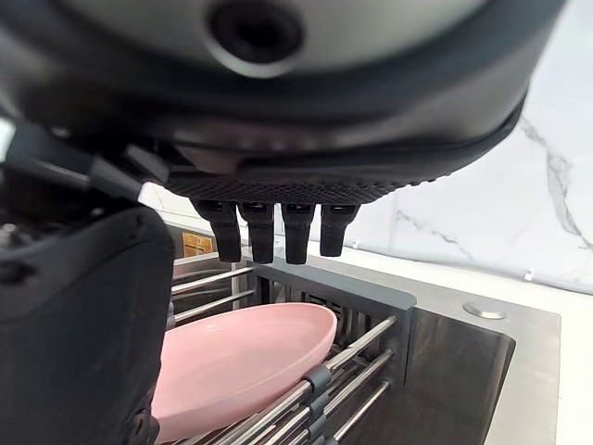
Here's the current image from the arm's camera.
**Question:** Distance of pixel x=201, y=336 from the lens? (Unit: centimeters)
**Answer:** I'd estimate 27.5cm.

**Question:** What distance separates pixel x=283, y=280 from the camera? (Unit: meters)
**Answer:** Close to 0.348m.

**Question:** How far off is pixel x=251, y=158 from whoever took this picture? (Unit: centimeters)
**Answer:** It's about 6.2cm away.

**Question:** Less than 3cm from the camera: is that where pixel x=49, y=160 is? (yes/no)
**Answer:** No.

